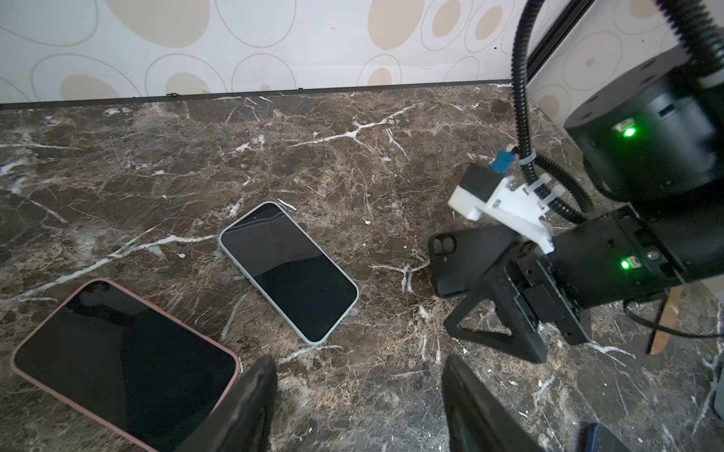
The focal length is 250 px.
As far as I can tell, the pink-edged phone @ (111, 355) is 0.20 m from the camera.
As far as I can tell, the pink-cased phone @ (61, 397) is 0.18 m from the camera.
Measured left/right from the fingertips, the pink-edged phone @ (111, 355) sits 0.19 m to the left.
The off-center distance of the pink-cased phone @ (61, 397) from the gripper centerline is 0.21 m to the left.
The gripper, to aim squarely at the pink-cased phone @ (61, 397), must move in the image down.
